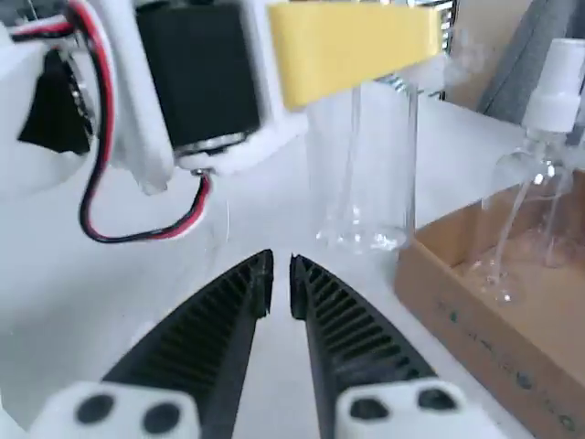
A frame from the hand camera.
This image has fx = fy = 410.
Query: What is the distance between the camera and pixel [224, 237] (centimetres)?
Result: Roughly 37 centimetres
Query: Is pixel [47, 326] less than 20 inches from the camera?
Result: Yes
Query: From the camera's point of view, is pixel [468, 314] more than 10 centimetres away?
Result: Yes
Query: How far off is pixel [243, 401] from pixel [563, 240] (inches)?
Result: Roughly 10 inches
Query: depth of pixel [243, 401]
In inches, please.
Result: Roughly 9 inches
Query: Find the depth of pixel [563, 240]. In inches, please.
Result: Roughly 12 inches
